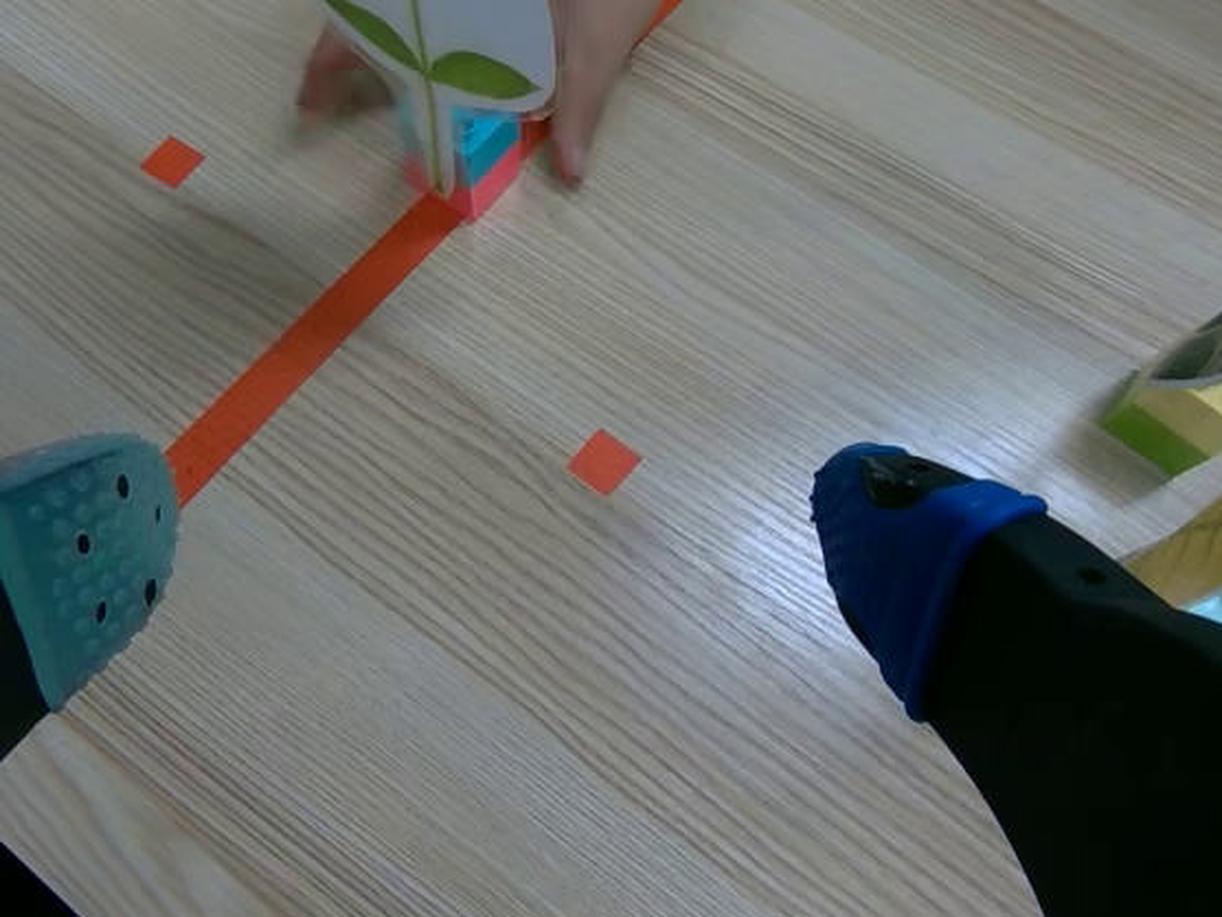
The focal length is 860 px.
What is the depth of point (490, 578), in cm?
29.9
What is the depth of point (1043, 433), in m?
0.338
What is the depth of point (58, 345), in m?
0.320
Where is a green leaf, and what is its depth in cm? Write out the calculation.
Position in the image: (461, 71)
Edge pixels: (435, 60), (529, 91)
Size in pixels = sqrt((529 - 435)^2 + (91 - 60)^2) = 99 px
Real size: about 3.1 cm
Distance = focal length * real size / size in pixels = 860 * 3.1 / 99 = 26.9 cm
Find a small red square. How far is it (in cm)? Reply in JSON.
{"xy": [602, 466], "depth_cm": 31.9}
